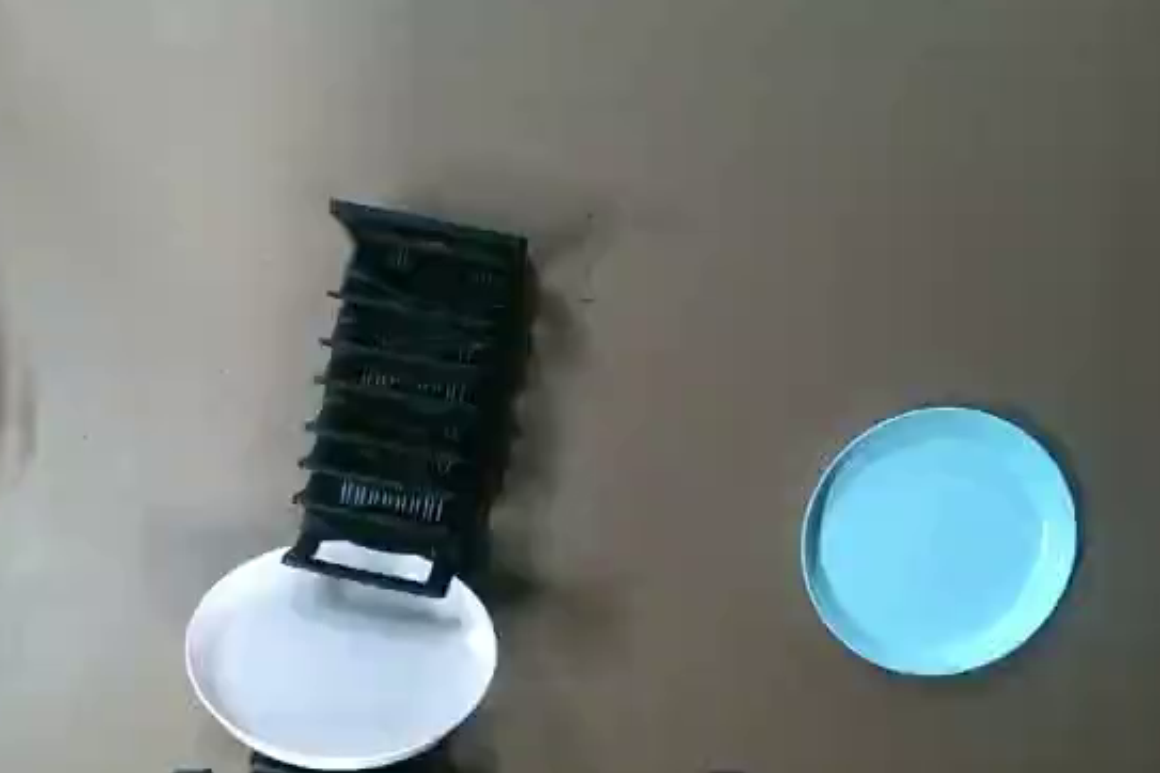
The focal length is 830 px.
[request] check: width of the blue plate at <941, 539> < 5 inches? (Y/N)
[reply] N.
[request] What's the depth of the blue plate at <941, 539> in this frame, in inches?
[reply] The blue plate at <941, 539> sits about 22.5 inches away.
